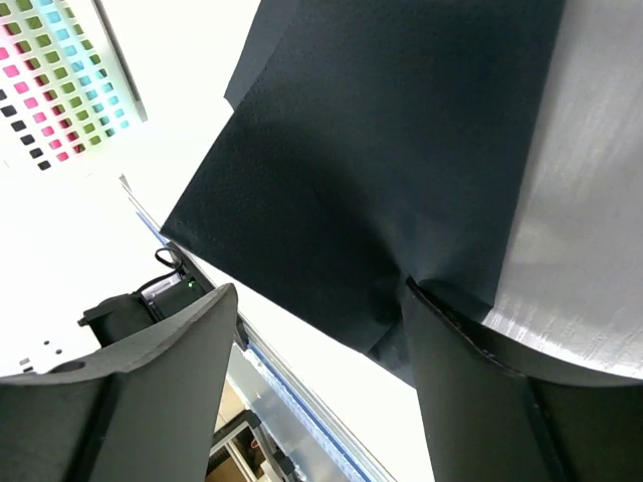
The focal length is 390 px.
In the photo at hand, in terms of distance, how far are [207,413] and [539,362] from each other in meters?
0.088

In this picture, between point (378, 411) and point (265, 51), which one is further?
point (378, 411)

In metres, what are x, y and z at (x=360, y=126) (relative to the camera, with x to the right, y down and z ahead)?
(0.011, -0.035, 0.115)

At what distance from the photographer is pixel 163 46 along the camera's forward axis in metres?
0.232

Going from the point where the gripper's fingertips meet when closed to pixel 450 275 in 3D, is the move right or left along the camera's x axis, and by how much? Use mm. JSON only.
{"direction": "right", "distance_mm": 43}

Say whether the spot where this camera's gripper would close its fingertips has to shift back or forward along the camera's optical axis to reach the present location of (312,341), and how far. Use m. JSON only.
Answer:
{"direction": "forward", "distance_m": 0.144}

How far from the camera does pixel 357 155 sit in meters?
0.121

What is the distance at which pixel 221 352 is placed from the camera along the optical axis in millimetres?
127

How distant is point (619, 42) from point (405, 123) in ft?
0.157

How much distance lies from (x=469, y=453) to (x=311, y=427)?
397mm

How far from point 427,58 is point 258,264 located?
0.085m

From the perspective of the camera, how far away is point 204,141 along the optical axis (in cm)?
25.8

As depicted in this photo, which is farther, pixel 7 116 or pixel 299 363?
pixel 299 363

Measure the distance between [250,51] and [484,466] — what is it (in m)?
0.163

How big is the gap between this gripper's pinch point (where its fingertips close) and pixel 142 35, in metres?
0.214

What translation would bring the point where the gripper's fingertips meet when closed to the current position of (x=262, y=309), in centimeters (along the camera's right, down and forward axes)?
(-5.4, 4.1, 21.2)

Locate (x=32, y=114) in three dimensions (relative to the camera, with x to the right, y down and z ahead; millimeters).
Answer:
(-196, -89, 262)

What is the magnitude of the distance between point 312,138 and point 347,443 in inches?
12.81

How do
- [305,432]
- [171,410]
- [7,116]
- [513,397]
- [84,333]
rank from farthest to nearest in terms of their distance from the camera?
[305,432]
[84,333]
[7,116]
[171,410]
[513,397]

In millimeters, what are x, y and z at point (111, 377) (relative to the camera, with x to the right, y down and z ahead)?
(-35, 21, 64)

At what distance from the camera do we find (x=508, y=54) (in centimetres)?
7.9

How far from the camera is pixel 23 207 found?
0.617 metres

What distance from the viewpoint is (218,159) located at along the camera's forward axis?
12.5cm

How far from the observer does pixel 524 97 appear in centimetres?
8.2

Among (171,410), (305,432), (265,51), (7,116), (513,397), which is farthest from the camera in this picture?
(305,432)

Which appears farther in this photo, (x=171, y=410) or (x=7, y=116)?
(x=7, y=116)

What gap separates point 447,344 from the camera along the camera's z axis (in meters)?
0.100
